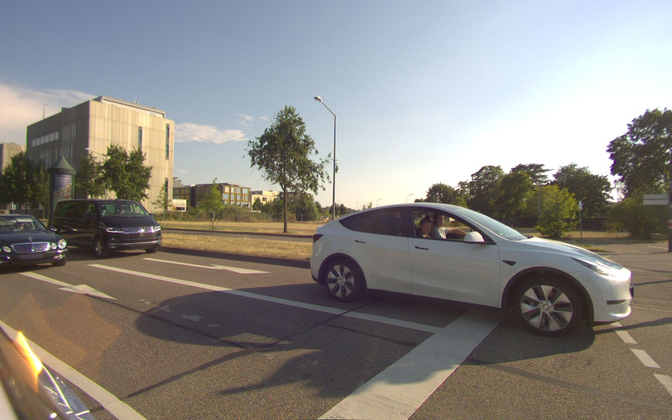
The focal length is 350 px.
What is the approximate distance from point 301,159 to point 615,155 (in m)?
60.6

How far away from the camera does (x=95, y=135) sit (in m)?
70.7

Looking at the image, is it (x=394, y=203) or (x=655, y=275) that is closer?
(x=394, y=203)

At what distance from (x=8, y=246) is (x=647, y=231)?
118ft

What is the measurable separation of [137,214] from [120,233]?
1.11 m

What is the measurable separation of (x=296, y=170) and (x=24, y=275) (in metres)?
24.9

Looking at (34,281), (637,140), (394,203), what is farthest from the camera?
(637,140)

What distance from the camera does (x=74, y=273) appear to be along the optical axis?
325 inches

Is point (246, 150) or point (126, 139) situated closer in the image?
point (246, 150)

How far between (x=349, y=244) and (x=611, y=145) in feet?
244

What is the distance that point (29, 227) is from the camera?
10558mm

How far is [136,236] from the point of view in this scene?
11597 mm

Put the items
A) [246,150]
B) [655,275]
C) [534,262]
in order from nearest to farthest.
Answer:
[534,262] → [655,275] → [246,150]

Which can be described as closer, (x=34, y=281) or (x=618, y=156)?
(x=34, y=281)

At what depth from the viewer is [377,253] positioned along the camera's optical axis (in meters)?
5.31

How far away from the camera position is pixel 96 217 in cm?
1151

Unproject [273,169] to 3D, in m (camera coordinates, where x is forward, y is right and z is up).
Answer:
(32.34, -5.35, 3.53)

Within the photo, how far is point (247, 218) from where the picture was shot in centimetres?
7641

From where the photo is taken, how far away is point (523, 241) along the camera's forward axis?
438cm

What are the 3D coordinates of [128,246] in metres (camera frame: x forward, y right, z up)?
(11.44, -6.62, -1.19)

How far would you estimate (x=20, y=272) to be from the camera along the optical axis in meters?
8.37

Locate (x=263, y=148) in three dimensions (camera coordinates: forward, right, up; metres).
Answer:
(29.34, -5.64, 4.91)

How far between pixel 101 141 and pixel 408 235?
83.2 metres
